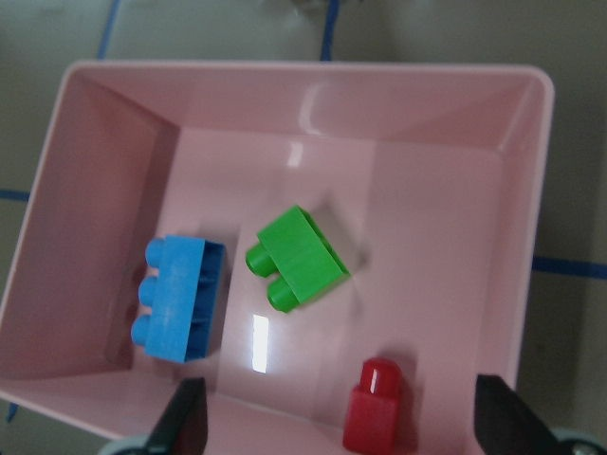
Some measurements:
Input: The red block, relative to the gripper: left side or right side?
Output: Right, I think.
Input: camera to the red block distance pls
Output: About 28.6 centimetres.
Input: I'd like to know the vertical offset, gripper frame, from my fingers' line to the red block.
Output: Jog 8.1 centimetres down.
